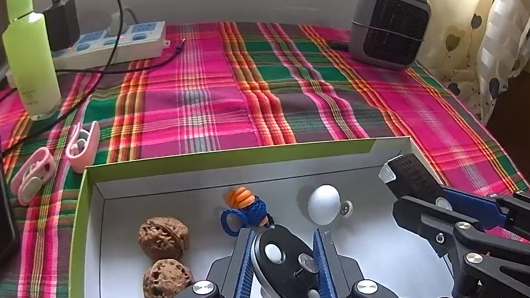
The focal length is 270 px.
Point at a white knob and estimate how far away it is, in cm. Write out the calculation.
Location: (325, 205)
Edges: (313, 222), (339, 194)
Size in the image = √((339 - 313)² + (222 - 194)²) = 38 px
Real size ≈ 2.4 cm
Distance from the camera = focal length · real size / size in the image = 270 · 2.4 / 38 = 17.1 cm
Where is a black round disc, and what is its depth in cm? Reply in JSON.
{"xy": [290, 270], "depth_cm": 10.1}
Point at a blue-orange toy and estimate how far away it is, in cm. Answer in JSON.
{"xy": [247, 214], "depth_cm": 15.4}
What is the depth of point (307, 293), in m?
0.096
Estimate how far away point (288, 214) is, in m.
0.178
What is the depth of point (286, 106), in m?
0.256
